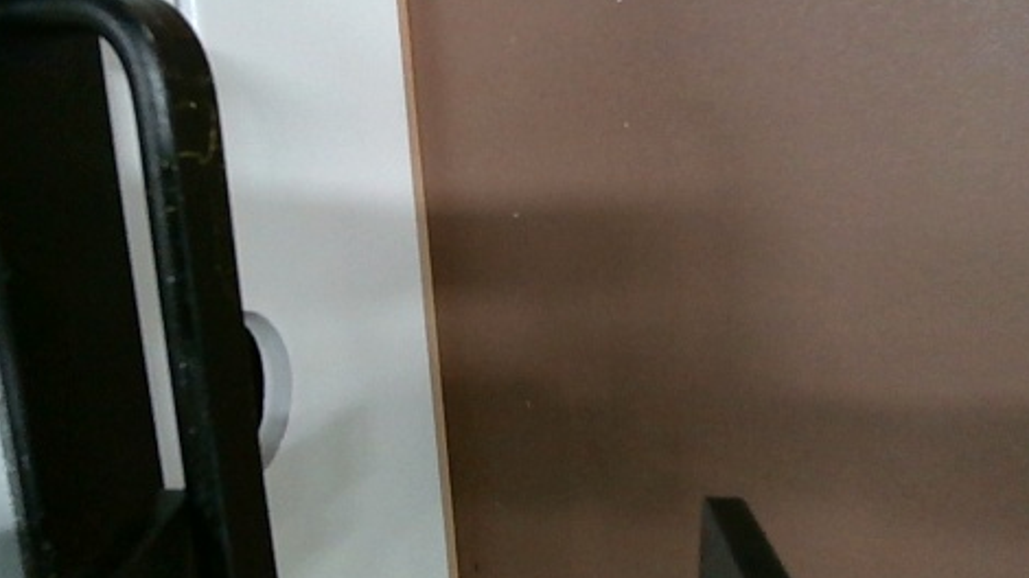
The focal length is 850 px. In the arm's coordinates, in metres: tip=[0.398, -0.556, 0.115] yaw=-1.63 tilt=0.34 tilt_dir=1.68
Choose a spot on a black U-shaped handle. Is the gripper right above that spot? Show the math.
Black U-shaped handle: pixel (191, 344)
Spot straight below the gripper: (600, 355)
Error right in the image ≈ -0.029 m
Error up in the image ≈ 0.047 m
Image right, in the arm's axes = (cos(yaw), sin(yaw)) = (cos(-1.63), sin(-1.63)) = (-0.059, -0.998)
Image up, in the arm's axes = (-sin(yaw), cos(yaw)) = (0.998, -0.059)
Move = error right × image right + error up × image up = -0.029 × (-0.059, -0.998) + 0.047 × (0.998, -0.059) = (0.049, 0.026) m
Target = tip + move = (0.398, -0.556) + (0.049, 0.026) = (0.447, -0.530) m
Length of the move = √(0.049² + 0.026²) = 0.055 m
Lined up (within 0.02 m)? 0.055 ≥ 0.02, so no
